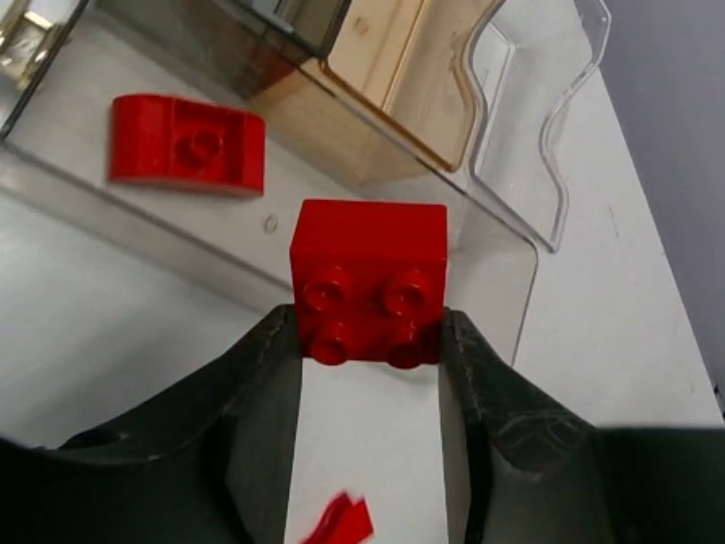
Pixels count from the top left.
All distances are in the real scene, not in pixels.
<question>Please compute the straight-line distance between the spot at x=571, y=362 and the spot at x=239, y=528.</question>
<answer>37.3 cm</answer>
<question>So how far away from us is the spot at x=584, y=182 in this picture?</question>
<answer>44.8 cm</answer>
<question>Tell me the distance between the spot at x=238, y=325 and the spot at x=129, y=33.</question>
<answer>12.7 cm</answer>
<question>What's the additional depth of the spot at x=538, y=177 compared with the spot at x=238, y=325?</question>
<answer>6.5 cm</answer>
